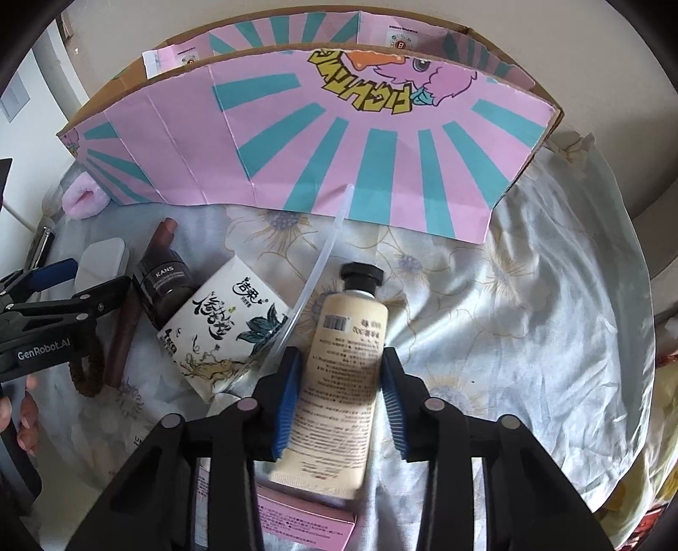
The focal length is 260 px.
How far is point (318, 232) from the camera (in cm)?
14.4
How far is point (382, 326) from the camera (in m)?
0.111
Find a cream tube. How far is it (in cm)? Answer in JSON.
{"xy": [323, 458], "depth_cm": 9.0}
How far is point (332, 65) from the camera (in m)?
0.069
